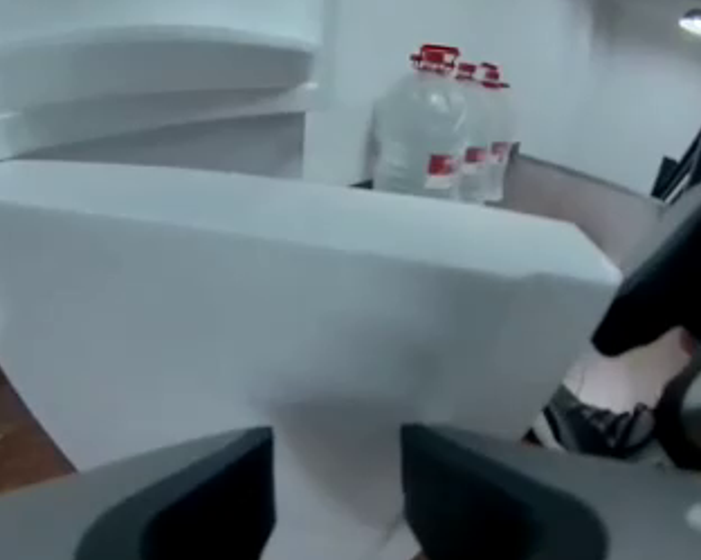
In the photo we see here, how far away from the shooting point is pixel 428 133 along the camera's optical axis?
847 millimetres

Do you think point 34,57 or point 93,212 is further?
point 34,57

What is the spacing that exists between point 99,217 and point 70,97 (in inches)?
4.54

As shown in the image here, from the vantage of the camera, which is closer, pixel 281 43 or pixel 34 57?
pixel 34 57

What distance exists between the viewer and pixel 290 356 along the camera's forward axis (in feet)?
0.29

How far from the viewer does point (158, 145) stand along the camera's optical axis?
18.6 cm

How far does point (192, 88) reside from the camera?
170 mm

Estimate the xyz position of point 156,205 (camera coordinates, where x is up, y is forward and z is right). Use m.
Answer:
(0.019, 0.076, -0.049)

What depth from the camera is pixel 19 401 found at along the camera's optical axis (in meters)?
0.35

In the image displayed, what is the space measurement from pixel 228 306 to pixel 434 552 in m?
0.10

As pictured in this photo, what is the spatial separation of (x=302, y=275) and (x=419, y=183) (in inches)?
34.99

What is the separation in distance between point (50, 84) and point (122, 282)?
0.413ft

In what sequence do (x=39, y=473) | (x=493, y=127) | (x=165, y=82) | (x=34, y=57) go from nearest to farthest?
(x=34, y=57) → (x=165, y=82) → (x=39, y=473) → (x=493, y=127)

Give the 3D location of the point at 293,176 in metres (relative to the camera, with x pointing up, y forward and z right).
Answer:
(0.108, 0.338, -0.059)

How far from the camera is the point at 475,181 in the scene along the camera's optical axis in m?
1.14

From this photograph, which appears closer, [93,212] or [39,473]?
[93,212]

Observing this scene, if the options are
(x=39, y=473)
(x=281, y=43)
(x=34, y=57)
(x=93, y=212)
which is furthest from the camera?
(x=39, y=473)

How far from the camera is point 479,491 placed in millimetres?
78

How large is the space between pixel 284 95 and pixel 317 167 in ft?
2.18

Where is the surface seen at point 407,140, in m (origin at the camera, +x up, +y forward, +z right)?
(0.378, 0.878, 0.161)

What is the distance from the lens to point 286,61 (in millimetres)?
211

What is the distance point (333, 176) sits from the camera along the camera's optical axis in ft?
3.09

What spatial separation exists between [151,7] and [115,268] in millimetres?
192
